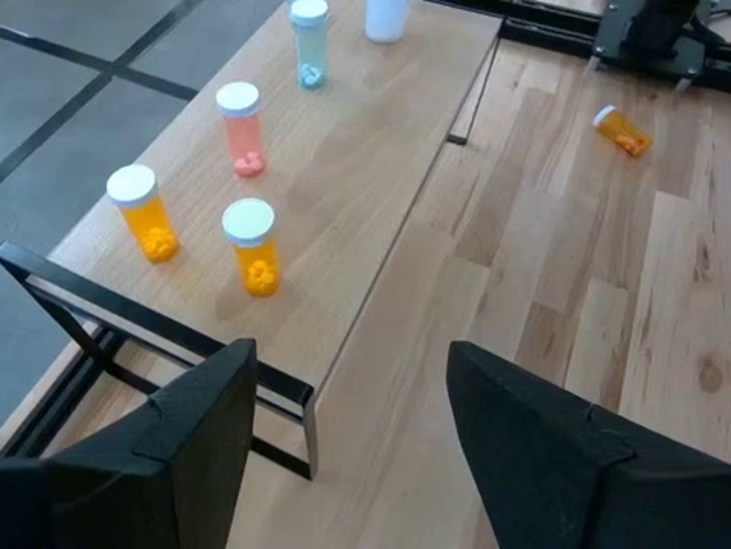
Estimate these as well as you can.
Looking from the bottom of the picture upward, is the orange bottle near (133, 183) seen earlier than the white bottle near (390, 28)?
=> Yes.
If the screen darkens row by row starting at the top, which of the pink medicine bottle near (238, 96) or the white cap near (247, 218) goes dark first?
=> The pink medicine bottle.
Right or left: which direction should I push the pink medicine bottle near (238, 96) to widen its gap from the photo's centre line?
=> Left.
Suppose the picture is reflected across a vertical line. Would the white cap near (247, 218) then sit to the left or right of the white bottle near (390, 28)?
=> Right.
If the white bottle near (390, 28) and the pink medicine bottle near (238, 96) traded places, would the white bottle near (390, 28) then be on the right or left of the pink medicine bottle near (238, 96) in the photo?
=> Left.
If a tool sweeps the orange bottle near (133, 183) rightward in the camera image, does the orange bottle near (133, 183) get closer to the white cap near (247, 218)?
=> Yes.
